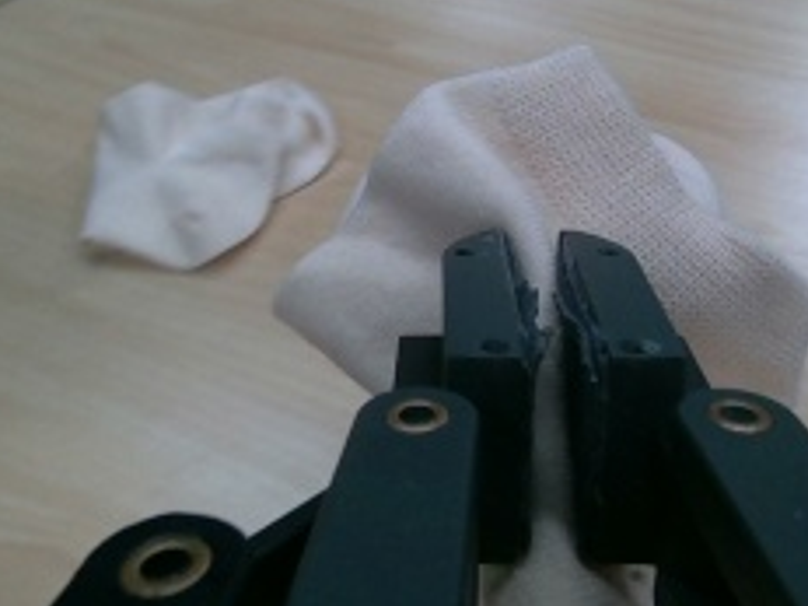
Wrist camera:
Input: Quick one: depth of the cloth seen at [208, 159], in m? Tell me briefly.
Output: From the viewpoint of this photo, the cloth seen at [208, 159] is 0.318 m away.
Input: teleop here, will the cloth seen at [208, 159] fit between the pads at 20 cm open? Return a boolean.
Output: True
